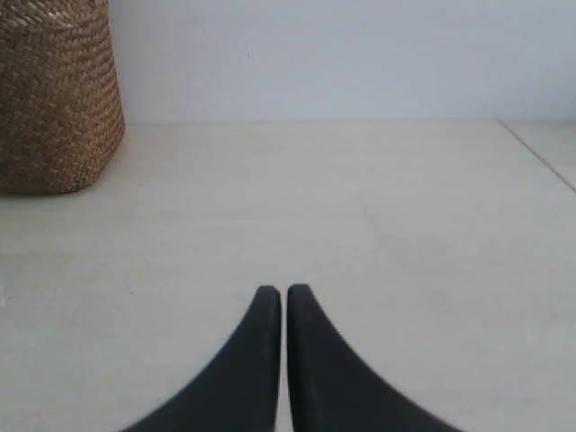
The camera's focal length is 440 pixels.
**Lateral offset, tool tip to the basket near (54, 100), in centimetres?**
22.7 centimetres left

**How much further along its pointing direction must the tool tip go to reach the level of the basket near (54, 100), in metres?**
0.353 metres

